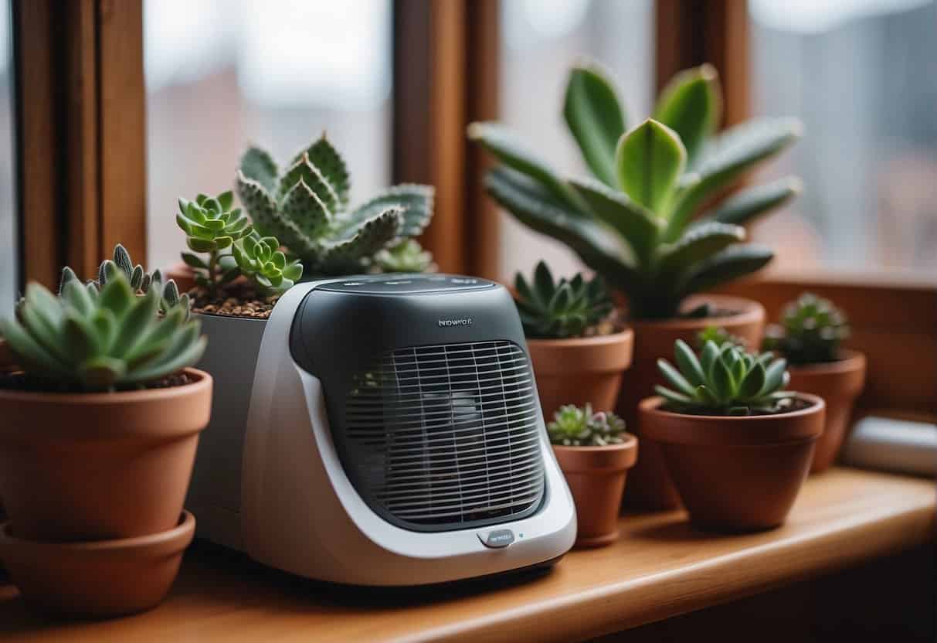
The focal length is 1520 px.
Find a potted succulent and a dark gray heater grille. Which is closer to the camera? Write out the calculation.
Potted succulent: pixel (652, 216), depth ≈ 139.9 cm
Dark gray heater grille: pixel (446, 435), depth ≈ 112.1 cm
Comparison: 112.1 < 139.9
Closer: dark gray heater grille
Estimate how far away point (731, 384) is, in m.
1.274
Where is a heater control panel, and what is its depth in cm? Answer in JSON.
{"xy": [407, 284], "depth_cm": 117.8}
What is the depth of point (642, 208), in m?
1.396
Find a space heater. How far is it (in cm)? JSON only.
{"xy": [390, 437], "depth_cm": 110.5}
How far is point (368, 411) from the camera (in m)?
1.104
